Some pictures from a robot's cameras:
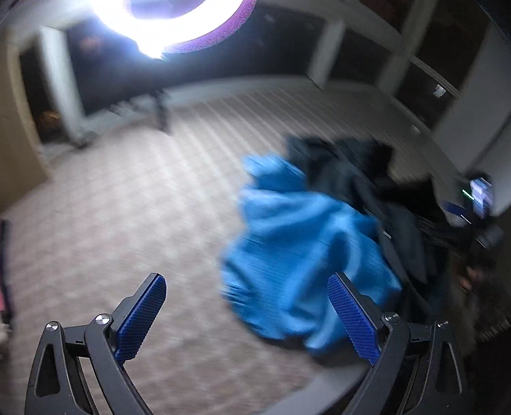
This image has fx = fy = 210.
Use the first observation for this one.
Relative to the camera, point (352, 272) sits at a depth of 236 mm.
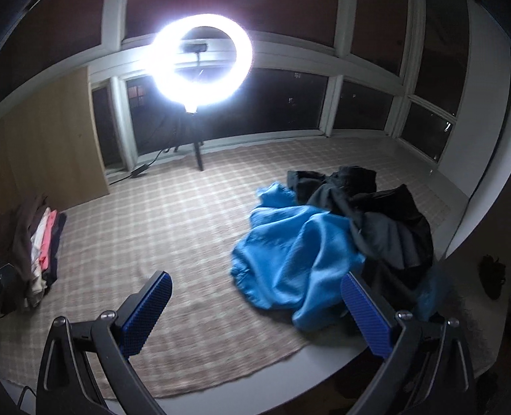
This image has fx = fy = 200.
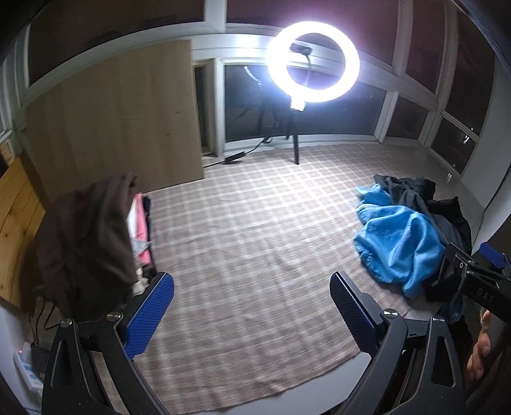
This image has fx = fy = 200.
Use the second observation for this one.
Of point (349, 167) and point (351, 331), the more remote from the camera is point (349, 167).
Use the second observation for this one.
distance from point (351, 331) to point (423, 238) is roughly 235 mm
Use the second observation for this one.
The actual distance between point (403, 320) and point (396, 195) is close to 426 mm.
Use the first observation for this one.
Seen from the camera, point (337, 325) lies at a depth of 230 mm.
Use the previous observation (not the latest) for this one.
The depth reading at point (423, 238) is 309 mm.
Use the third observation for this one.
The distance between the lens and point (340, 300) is 89 mm.
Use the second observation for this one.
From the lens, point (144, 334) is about 64 mm away.
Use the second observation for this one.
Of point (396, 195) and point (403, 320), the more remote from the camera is point (396, 195).
